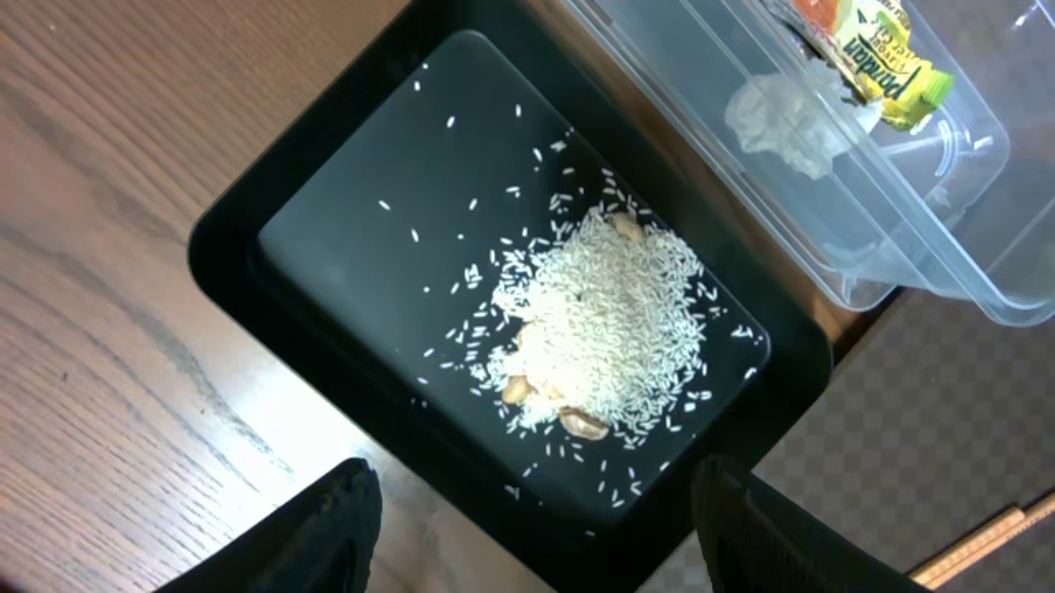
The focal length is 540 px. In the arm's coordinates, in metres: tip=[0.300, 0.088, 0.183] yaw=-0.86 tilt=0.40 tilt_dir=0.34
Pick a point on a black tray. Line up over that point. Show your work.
Black tray: pixel (309, 262)
Where the gripper would land: (474, 331)
Error right in the picture ≈ -0.083 m
Error up in the picture ≈ 0.036 m
Picture right, in the arm's axes = (cos(yaw), sin(yaw)) = (cos(-0.86), sin(-0.86)) = (0.652, -0.758)
Picture up, in the arm's axes = (-sin(yaw), cos(yaw)) = (0.758, 0.652)
Move = error right × picture right + error up × picture up = -0.083 × (0.652, -0.758) + 0.036 × (0.758, 0.652) = (-0.027, 0.086) m
New position = tip + move = (0.300, 0.088) + (-0.027, 0.086) = (0.273, 0.174) m
Distance to move = √((-0.027)² + 0.086²) = 0.090 m
Lined up already (within 0.02 m)? 0.090 ≥ 0.02, so no
